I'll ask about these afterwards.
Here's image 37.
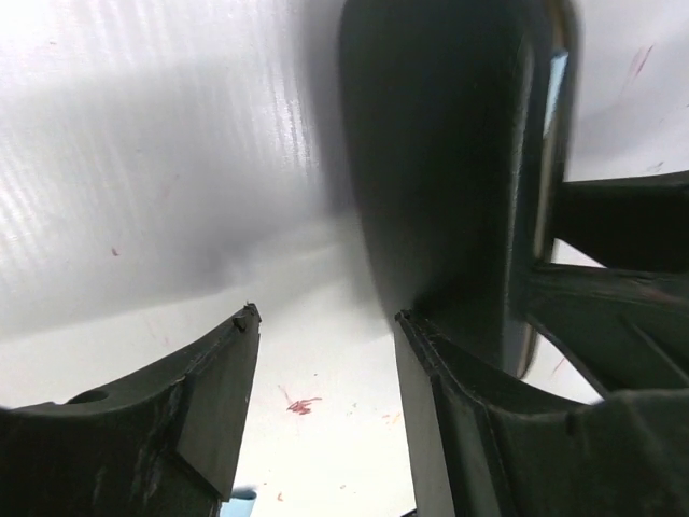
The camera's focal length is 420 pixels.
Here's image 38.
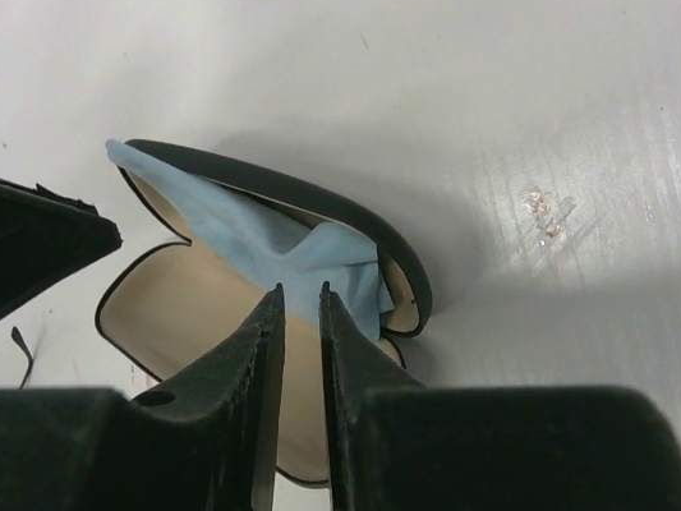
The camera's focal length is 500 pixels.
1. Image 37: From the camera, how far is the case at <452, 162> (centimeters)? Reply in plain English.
11 cm.
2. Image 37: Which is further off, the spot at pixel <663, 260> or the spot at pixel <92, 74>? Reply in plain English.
I think the spot at pixel <663, 260>.
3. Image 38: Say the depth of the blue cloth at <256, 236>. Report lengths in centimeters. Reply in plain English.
Looks like 18 cm.
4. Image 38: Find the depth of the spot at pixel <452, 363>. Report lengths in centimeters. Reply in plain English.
Close to 18 cm.
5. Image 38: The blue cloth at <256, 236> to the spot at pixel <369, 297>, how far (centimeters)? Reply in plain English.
~5 cm
